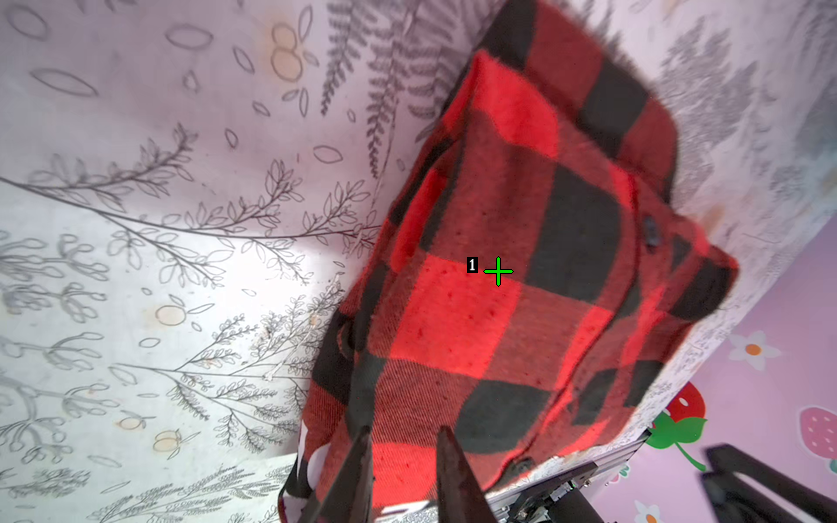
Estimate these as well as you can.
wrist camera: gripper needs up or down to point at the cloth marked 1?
up

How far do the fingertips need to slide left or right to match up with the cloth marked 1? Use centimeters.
3.2 cm to the right

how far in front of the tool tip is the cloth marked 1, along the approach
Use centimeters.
2.7 cm

